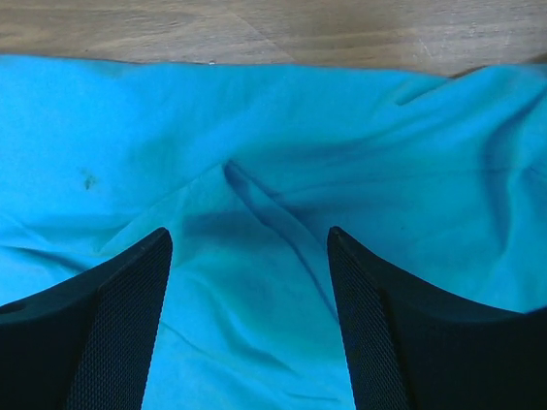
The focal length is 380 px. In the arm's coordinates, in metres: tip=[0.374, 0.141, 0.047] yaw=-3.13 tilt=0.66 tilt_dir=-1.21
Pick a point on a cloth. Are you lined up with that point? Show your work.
Cloth: at (78, 157)
Spot straight below the gripper: (264, 214)
Gap right in the picture ≈ -0.096 m
Gap up in the picture ≈ 0.024 m
Picture right, in the arm's axes = (cos(yaw), sin(yaw)) = (cos(-3.13), sin(-3.13)) = (-1.000, -0.012)
Picture up, in the arm's axes = (-sin(yaw), cos(yaw)) = (0.012, -1.000)
Move = gap right × picture right + gap up × picture up = -0.096 × (-1.000, -0.012) + 0.024 × (0.012, -1.000) = (0.096, -0.023) m
New position = tip + move = (0.374, 0.141) + (0.096, -0.023) = (0.470, 0.118) m
Length of the move = √(0.096² + (-0.023)²) = 0.099 m
Lined up (within 0.02 m)? 0.099 ≥ 0.02, so no
